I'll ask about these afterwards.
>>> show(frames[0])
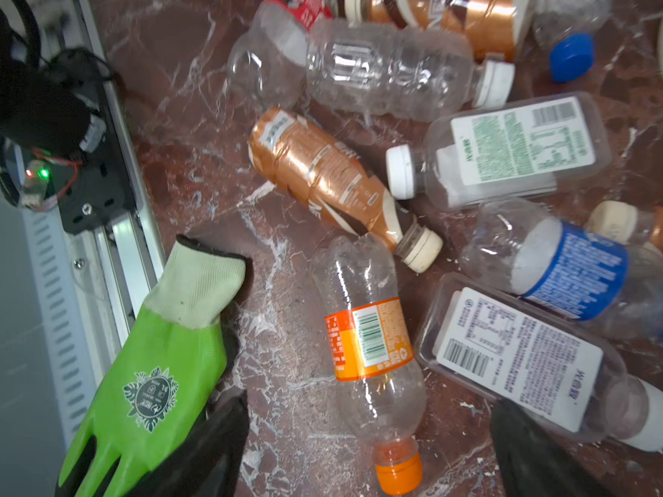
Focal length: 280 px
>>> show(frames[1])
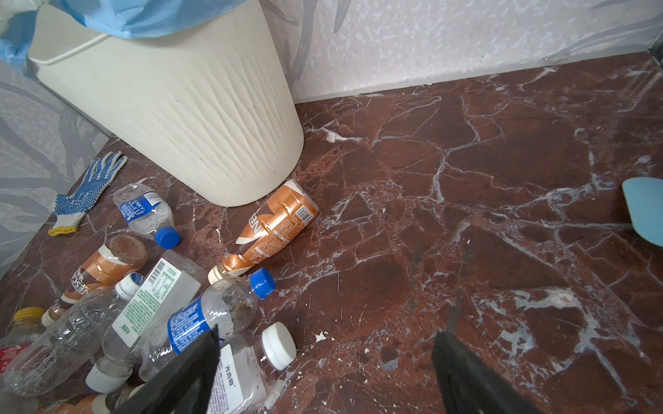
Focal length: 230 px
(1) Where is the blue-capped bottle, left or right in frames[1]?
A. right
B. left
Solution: B.
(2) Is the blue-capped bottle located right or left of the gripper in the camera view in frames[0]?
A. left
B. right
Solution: B.
